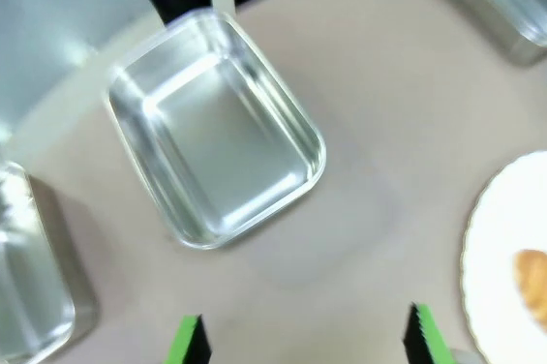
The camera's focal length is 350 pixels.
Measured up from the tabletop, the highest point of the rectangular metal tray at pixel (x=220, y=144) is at 55 mm.
